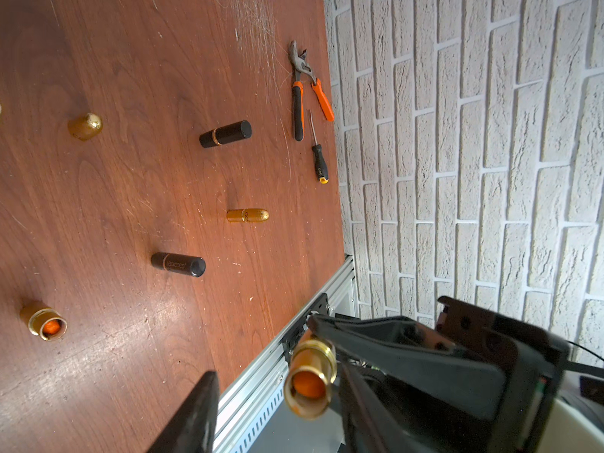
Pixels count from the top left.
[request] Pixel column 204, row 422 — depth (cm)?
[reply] 7.1 cm from the camera.
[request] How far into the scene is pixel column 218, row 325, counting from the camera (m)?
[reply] Approximately 0.377 m.
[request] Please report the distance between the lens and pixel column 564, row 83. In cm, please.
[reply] 51.4 cm or so.
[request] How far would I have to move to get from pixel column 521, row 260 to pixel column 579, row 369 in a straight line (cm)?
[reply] It's about 57.7 cm.
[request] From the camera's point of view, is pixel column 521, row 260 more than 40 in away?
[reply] No
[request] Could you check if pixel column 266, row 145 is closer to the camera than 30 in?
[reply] Yes
